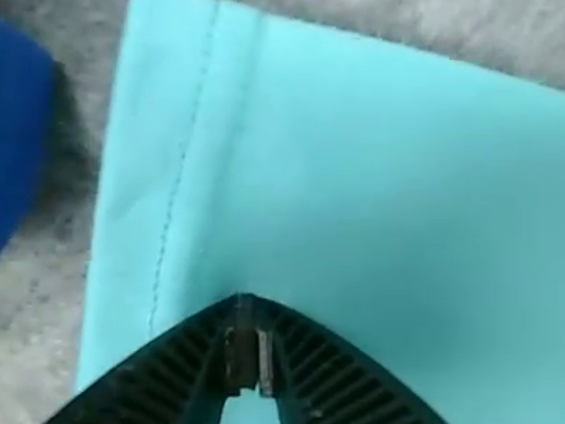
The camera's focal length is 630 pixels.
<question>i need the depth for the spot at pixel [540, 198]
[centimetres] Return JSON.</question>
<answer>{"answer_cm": 11.4}</answer>
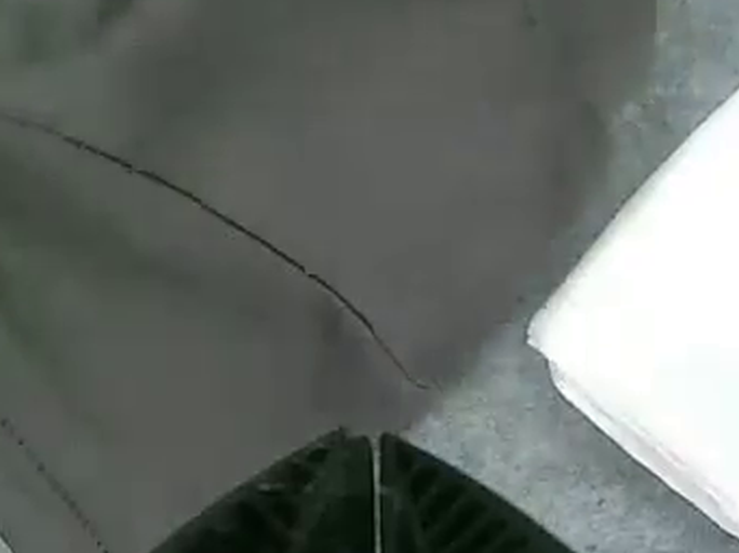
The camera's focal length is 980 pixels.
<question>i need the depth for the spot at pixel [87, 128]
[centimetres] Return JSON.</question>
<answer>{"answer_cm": 19.9}</answer>
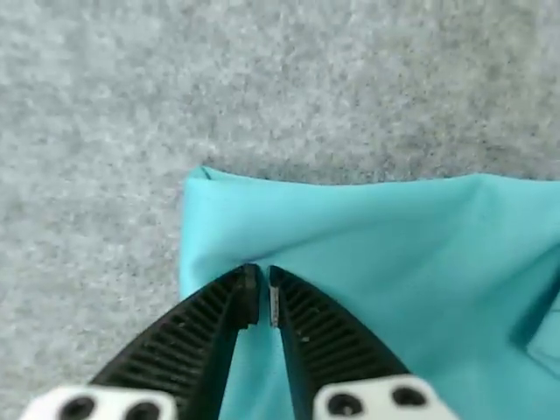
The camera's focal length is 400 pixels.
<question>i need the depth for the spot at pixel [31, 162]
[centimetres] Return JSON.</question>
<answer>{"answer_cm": 11.0}</answer>
